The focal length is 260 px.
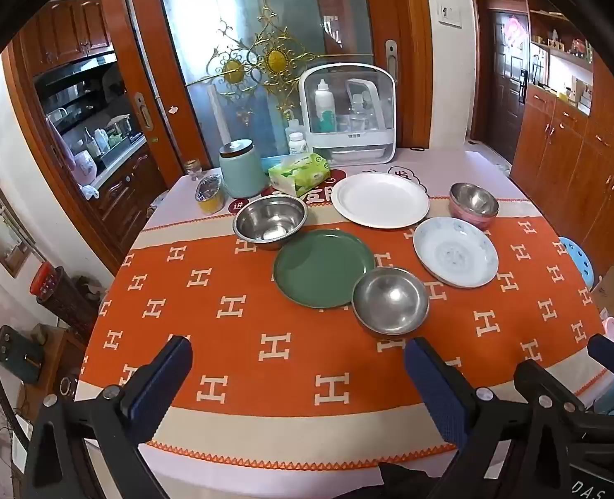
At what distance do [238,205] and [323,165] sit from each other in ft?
0.80

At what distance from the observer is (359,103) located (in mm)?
603

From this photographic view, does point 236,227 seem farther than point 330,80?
No

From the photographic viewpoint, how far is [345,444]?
0.798ft

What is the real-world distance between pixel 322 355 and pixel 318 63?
765mm

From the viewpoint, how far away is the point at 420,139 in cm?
76.2

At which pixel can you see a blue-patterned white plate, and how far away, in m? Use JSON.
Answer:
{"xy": [455, 250], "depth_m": 0.433}

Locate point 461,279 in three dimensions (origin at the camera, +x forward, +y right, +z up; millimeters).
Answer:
(387, 272, -48)

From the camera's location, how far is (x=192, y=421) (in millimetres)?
274

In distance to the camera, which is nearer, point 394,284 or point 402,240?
point 394,284

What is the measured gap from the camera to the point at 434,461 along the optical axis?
204 mm

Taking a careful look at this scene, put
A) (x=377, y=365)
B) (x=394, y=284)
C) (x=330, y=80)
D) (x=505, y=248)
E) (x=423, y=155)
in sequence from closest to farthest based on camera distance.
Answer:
(x=377, y=365) < (x=394, y=284) < (x=505, y=248) < (x=330, y=80) < (x=423, y=155)

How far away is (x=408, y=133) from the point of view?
2.475 feet

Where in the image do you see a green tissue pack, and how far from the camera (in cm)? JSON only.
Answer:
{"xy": [299, 174], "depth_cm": 59.4}

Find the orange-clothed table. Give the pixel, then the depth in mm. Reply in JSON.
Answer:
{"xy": [223, 358], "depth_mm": 345}

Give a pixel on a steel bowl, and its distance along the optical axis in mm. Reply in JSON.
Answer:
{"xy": [390, 300], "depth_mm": 351}

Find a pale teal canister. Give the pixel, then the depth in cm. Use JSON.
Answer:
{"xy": [241, 168], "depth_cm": 58.7}

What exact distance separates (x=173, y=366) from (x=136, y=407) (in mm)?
28

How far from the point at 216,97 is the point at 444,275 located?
73.1 cm

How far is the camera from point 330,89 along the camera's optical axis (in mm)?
585

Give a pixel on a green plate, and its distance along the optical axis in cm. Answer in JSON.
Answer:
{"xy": [322, 267], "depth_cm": 44.4}

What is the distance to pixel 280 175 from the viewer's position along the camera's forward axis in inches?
23.69

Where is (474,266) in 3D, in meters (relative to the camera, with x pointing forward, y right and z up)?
(0.403, 0.314, -0.026)
